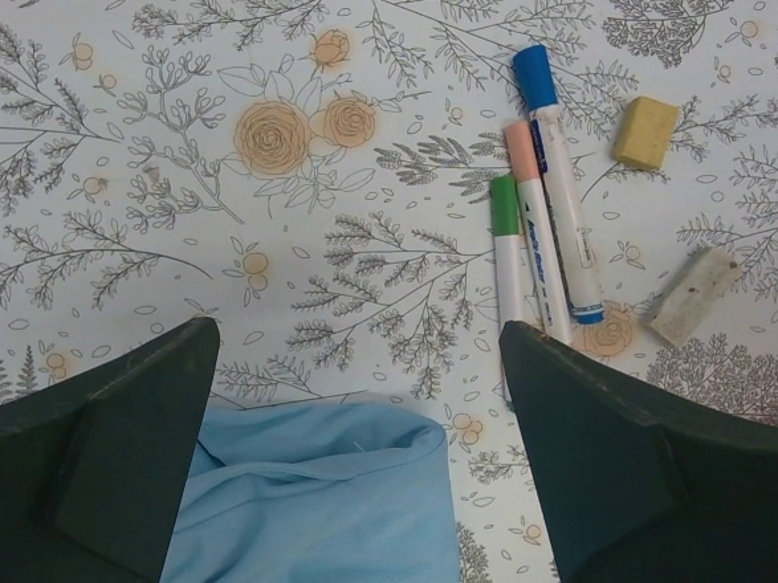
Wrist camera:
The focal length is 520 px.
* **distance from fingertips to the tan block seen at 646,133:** 20.3 cm
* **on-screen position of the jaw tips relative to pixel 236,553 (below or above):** above
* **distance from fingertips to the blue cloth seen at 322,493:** 12.2 cm
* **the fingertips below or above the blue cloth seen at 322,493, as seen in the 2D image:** above
